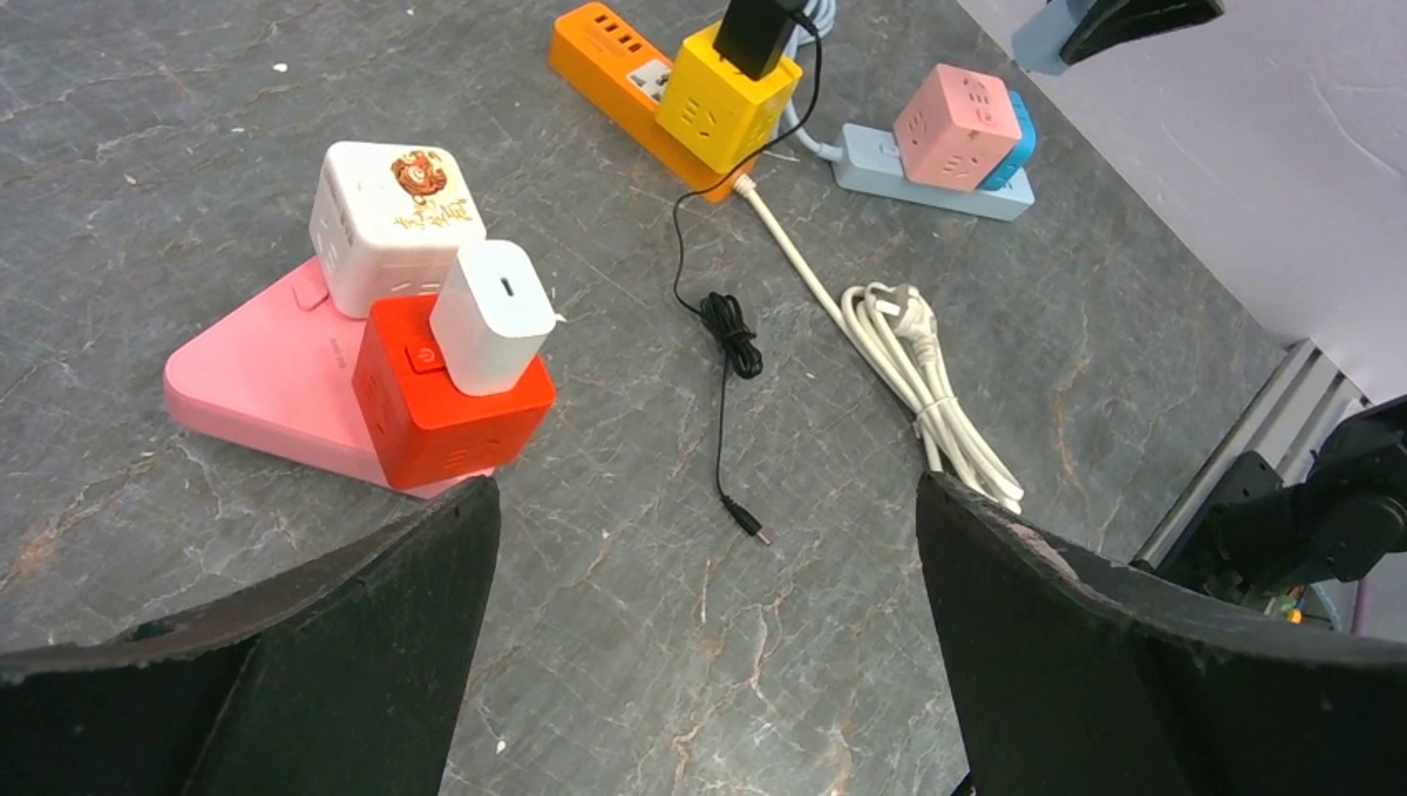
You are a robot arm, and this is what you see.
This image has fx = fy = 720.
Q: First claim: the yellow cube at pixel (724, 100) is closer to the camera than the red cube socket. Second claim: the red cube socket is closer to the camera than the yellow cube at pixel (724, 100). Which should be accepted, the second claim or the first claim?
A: the second claim
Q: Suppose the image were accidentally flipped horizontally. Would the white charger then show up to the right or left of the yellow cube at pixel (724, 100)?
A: right
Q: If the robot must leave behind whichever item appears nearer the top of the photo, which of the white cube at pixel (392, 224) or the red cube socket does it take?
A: the red cube socket
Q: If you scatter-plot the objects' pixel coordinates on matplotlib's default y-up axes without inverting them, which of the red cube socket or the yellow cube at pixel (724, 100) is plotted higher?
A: the red cube socket
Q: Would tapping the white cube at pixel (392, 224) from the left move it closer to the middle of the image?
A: yes
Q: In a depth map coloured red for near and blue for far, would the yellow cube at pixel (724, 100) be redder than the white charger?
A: no
